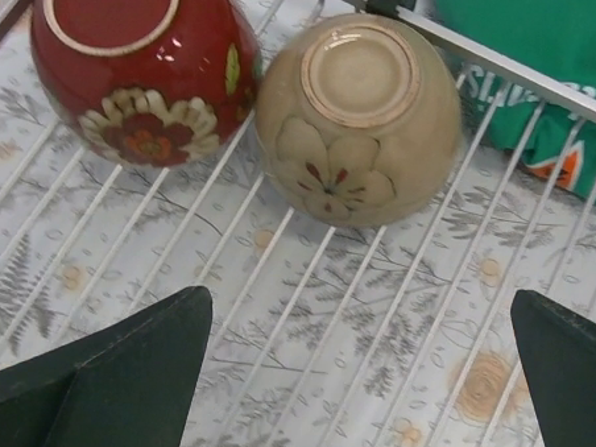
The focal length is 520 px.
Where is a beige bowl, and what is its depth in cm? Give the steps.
Position in the image: (359, 108)
Endpoints: (341, 16), (377, 225)
Size in pixels = √((377 - 341)² + (225 - 16)²) = 212 px
True size ≈ 10.0 cm
Distance = focal length × true size / size in pixels = 520 × 10.0 / 212 = 24.5 cm
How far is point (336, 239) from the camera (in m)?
0.317
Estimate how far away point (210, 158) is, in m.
0.326
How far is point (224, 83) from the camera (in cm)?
25.3
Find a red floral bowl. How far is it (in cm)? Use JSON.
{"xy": [148, 59], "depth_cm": 22.5}
